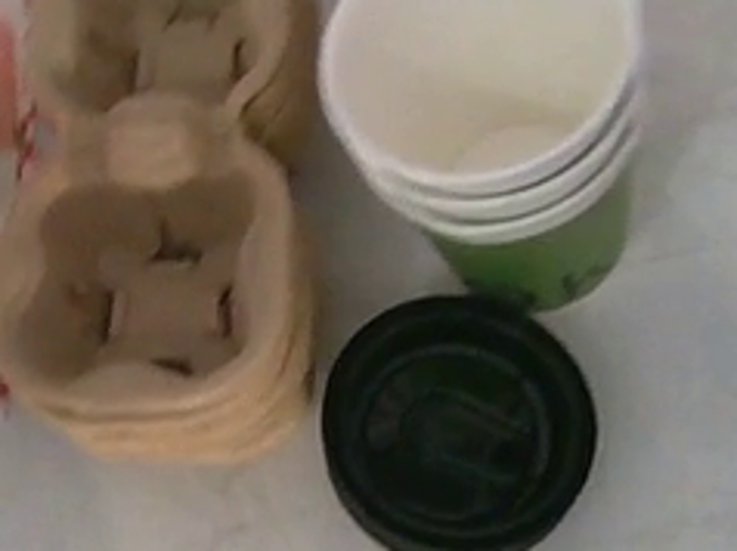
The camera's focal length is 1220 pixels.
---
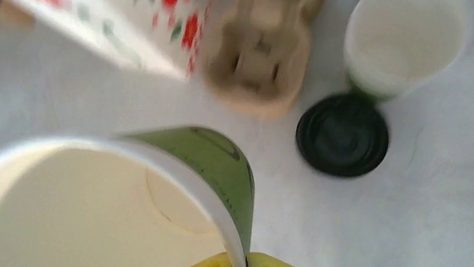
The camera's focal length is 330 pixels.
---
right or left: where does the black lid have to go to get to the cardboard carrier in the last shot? left
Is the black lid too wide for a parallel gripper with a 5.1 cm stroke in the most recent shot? yes
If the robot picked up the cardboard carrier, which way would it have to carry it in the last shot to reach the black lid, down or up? down
